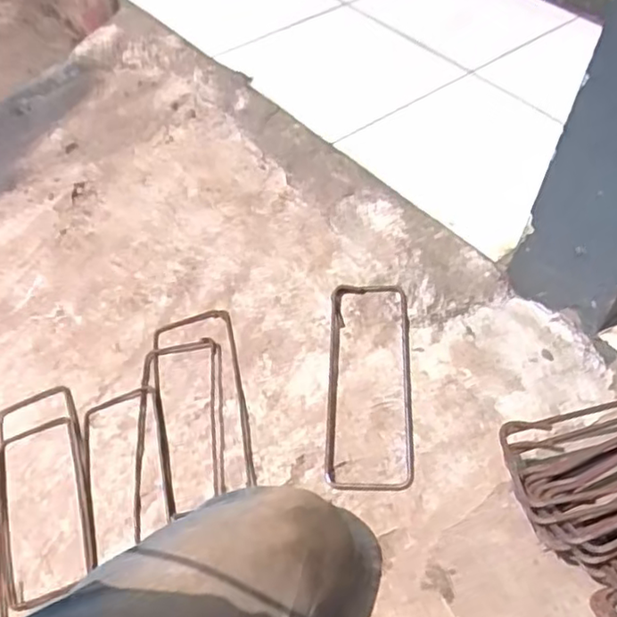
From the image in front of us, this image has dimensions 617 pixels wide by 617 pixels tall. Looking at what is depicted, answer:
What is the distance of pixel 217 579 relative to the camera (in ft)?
1.662

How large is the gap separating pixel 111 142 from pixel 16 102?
0.248 m

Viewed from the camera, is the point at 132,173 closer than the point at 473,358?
No

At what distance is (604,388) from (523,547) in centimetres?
19.4

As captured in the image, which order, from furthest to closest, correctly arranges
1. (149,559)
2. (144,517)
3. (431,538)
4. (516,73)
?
(516,73), (144,517), (431,538), (149,559)

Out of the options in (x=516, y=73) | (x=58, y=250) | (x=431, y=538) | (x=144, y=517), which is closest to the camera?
(x=431, y=538)

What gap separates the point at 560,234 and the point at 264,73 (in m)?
0.650

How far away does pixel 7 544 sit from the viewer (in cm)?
75.3

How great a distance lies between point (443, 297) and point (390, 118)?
1.098ft

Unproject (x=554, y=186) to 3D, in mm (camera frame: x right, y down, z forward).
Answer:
(250, -124, 656)

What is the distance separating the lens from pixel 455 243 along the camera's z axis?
0.800 meters

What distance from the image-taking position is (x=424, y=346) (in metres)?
0.762

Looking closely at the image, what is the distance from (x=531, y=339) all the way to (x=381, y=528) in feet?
0.893

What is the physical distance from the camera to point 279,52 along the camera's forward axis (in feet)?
3.645

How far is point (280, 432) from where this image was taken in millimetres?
744

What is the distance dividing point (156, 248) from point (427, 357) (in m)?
0.410

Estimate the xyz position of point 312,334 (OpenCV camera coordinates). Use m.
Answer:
(0.005, 0.032, 0.793)

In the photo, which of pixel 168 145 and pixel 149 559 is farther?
pixel 168 145

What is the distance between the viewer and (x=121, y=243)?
925mm

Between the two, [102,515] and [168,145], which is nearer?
[102,515]

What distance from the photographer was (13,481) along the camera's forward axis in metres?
0.789

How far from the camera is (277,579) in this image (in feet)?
1.739

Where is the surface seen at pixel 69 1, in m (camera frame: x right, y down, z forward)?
(-0.527, -0.679, 1.427)
